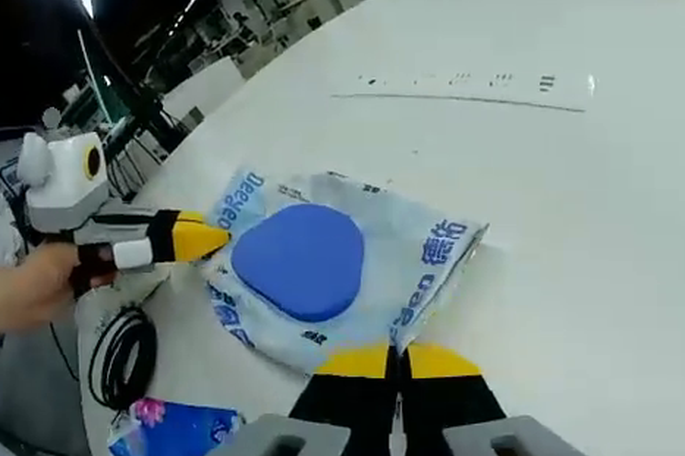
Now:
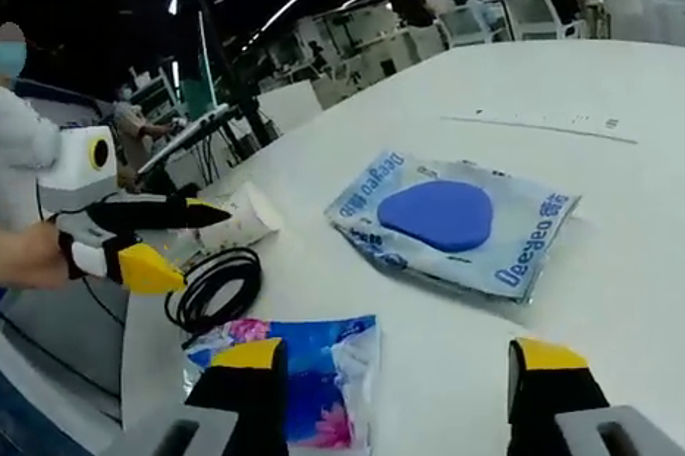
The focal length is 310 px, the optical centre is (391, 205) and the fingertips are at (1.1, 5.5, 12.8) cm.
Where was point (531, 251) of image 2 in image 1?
[401, 325]
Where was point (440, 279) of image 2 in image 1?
[291, 367]
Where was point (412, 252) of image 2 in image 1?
[260, 328]
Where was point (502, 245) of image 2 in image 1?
[372, 311]
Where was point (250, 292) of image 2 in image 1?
[146, 363]
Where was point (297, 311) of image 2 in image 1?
[182, 389]
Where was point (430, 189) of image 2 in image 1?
[289, 220]
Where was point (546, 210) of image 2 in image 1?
[431, 253]
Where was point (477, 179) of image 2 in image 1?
[345, 200]
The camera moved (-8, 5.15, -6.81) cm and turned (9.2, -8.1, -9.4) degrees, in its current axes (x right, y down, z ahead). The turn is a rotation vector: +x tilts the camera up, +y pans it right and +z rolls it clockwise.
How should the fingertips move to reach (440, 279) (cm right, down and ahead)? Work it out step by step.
Match in image 1: (291, 367)
Lens distortion: too large to triangulate
Estimated depth: about 19.2 cm
Right of the camera = (x - centre x) * depth / focal length = (440 - 391) * 19.2 / 310 = 3.0 cm
Down from the camera = (y - centre y) * depth / focal length = (279 - 205) * 19.2 / 310 = 4.6 cm
Offset = (right, down, depth) - fingertips = (3.0, 4.6, 19.2) - (1.1, 5.5, 12.8) = (1.9, -0.9, 6.4) cm
Would the fingertips close on that exact spot? no
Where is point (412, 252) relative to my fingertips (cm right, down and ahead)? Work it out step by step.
Match in image 1: (260, 328)
Lens distortion: too large to triangulate
Estimated depth: about 21.3 cm
Right of the camera = (x - centre x) * depth / focal length = (412 - 391) * 21.3 / 310 = 1.4 cm
Down from the camera = (y - centre y) * depth / focal length = (252 - 205) * 21.3 / 310 = 3.2 cm
Offset = (right, down, depth) - fingertips = (1.4, 3.2, 21.3) - (1.1, 5.5, 12.8) = (0.3, -2.3, 8.5) cm
Would the fingertips close on that exact spot? no
